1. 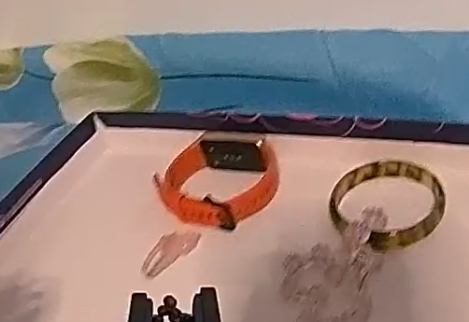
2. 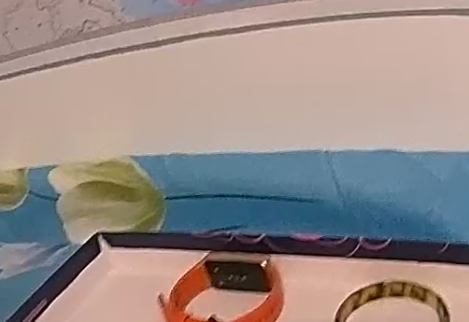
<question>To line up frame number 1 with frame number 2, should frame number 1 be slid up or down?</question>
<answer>down</answer>
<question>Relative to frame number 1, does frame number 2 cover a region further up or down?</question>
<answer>up</answer>
